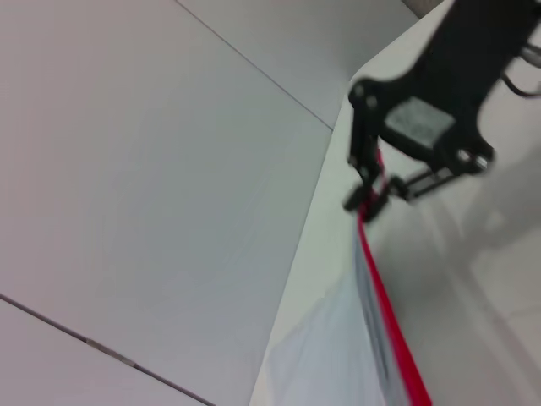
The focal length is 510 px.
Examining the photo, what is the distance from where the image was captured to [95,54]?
0.53 meters

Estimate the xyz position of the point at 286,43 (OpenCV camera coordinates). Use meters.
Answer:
(0.033, -0.238, 0.761)

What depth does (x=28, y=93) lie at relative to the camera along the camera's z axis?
0.46 m

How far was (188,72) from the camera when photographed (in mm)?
609

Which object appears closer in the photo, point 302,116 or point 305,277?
point 305,277

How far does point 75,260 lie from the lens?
0.44m

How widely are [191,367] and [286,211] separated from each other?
9.03 inches

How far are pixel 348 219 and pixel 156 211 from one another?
8.09 inches

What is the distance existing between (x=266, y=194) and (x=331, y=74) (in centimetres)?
28.9

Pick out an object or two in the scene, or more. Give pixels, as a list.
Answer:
- red zipper (390, 317)

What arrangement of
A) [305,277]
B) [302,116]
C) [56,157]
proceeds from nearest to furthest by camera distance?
[56,157] → [305,277] → [302,116]

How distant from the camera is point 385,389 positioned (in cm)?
36.2

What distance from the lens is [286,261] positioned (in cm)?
59.8

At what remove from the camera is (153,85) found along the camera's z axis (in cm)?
56.5

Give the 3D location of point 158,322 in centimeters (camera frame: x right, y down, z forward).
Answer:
(-9.6, 10.6, 46.7)

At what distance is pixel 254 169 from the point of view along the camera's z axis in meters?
0.62

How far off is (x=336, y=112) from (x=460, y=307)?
1.544 feet

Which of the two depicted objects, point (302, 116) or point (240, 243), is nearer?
point (240, 243)
